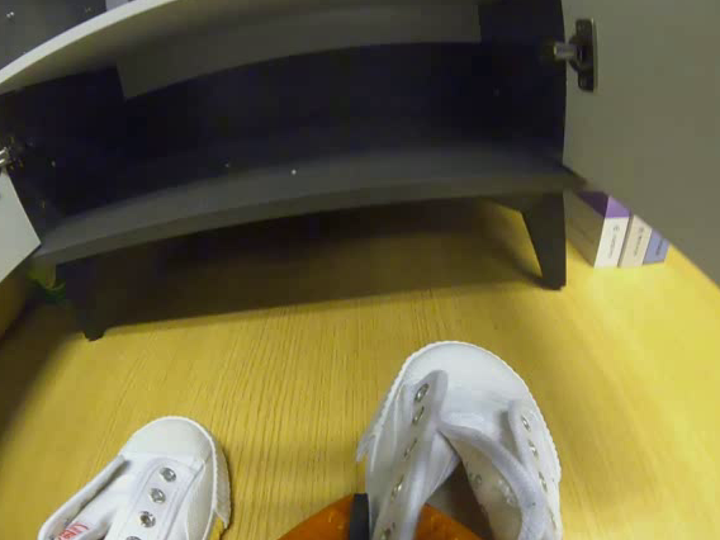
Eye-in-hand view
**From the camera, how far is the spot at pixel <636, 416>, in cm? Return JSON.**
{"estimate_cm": 22.0}

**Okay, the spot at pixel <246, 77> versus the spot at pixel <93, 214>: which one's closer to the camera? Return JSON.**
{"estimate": "spot at pixel <93, 214>"}

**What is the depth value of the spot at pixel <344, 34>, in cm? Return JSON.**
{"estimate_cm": 47.7}

